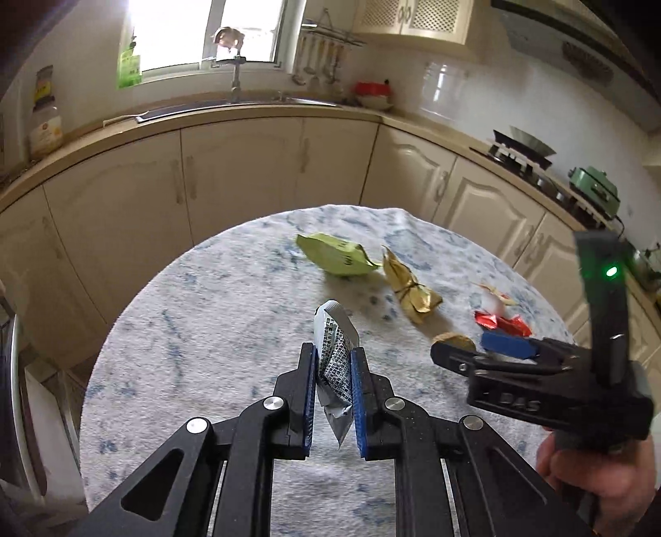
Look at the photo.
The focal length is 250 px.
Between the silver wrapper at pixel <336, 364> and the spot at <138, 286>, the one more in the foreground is the silver wrapper at pixel <336, 364>.
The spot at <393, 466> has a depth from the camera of 13 cm.
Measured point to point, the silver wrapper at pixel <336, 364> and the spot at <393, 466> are 8 cm apart.
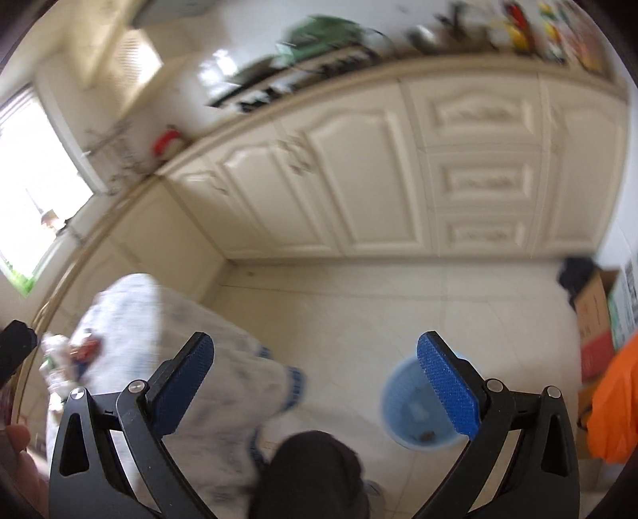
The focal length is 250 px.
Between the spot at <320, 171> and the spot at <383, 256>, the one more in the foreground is the spot at <320, 171>.
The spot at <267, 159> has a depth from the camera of 80 cm.
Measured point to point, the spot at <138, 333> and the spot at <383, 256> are 91 cm apart.
